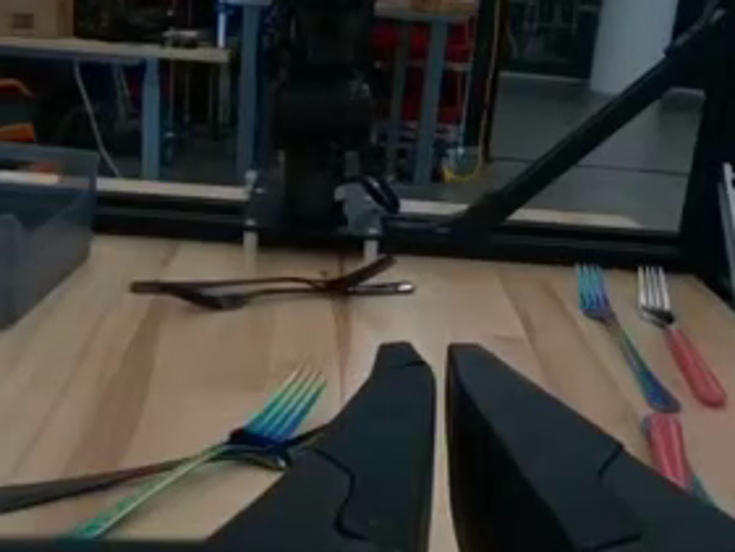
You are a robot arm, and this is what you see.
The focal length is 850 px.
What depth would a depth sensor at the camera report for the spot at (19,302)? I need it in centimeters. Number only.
56.7

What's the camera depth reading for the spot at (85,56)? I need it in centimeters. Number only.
259.9

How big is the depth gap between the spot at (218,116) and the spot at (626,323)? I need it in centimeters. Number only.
282.7

